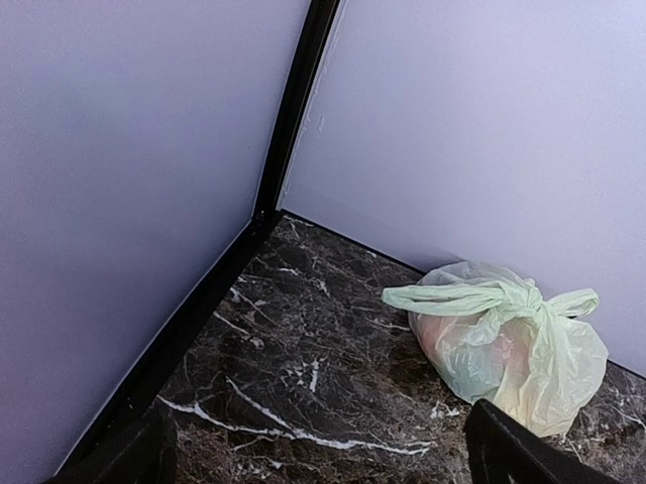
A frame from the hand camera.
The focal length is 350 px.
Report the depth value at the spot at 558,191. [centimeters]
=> I'd estimate 42.8 centimeters.
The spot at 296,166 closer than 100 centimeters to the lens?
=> Yes.
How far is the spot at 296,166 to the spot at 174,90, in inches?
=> Somewhere around 13.1 inches.
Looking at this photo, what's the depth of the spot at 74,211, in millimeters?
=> Around 171 millimeters.
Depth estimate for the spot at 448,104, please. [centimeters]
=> I'd estimate 42.2 centimeters.
